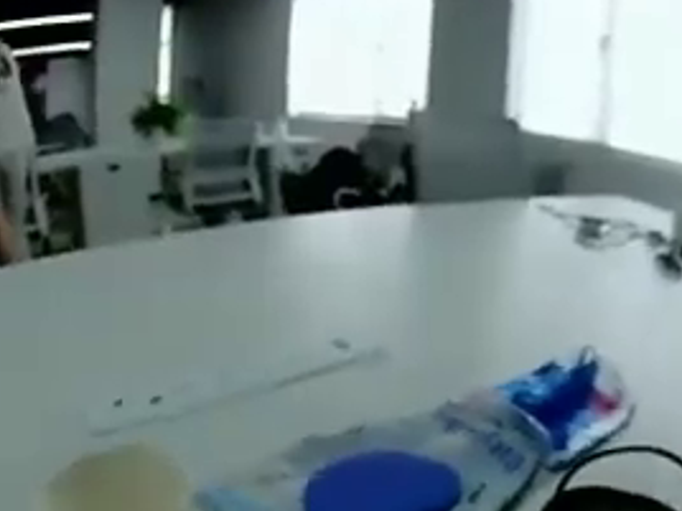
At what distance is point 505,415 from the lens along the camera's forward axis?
370mm

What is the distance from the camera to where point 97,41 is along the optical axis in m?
4.770

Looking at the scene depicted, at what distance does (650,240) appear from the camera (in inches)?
43.90

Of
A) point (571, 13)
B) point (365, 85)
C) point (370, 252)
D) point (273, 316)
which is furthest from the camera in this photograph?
point (365, 85)

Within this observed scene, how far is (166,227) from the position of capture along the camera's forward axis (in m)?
3.108

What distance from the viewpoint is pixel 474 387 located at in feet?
1.525

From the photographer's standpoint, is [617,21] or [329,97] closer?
[617,21]

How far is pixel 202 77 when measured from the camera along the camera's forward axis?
221.48 inches

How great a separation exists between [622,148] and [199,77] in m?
4.694

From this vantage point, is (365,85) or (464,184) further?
(365,85)

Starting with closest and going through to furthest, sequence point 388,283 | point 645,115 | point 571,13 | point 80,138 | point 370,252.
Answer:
point 388,283 < point 370,252 < point 645,115 < point 571,13 < point 80,138

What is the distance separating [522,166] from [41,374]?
5.086 feet

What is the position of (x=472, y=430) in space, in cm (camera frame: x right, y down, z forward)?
(9.5, 12.6, 36.9)

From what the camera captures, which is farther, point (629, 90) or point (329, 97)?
point (329, 97)

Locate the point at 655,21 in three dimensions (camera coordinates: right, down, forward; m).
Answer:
(1.380, -1.136, 2.000)

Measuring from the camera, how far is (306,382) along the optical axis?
469 millimetres

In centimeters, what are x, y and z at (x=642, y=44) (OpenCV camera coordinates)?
(134.2, -103.3, 207.8)

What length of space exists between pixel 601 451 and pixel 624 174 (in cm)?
227.1

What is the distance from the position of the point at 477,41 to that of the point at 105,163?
7.149 ft

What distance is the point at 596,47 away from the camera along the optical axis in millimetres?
2274

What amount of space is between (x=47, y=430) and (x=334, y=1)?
4042mm

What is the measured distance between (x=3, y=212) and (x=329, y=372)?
2.293m

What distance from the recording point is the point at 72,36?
4942mm
